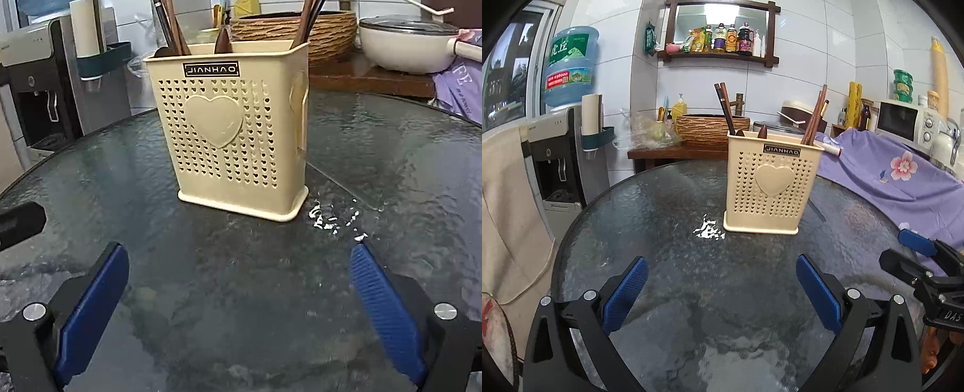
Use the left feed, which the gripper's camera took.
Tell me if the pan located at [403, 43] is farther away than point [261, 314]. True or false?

True

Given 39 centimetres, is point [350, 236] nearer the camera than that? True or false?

True

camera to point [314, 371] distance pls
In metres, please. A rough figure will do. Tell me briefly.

The range from the camera to point [314, 371] is 0.18 metres.

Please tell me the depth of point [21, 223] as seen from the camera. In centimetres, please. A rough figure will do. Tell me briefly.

Point [21, 223] is at a depth of 14 centimetres.

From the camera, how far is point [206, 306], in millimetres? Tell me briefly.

The distance between the lens and point [206, 306] is 234 millimetres.

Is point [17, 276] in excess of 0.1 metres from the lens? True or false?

True

